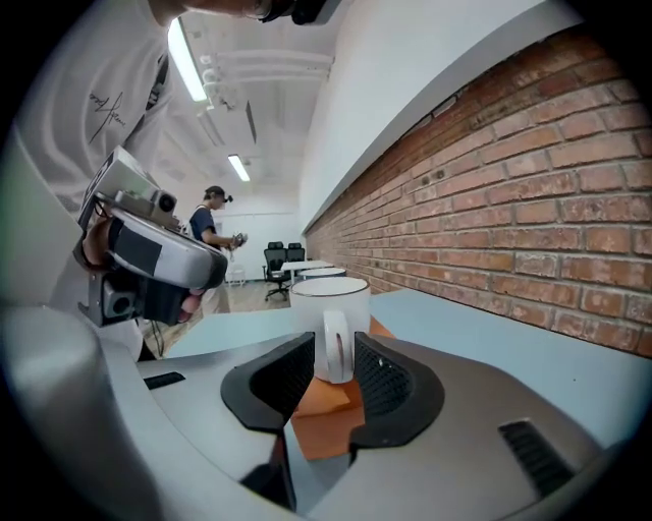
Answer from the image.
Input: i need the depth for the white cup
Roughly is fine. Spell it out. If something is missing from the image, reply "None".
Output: Eleven centimetres
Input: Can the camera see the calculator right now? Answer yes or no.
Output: No
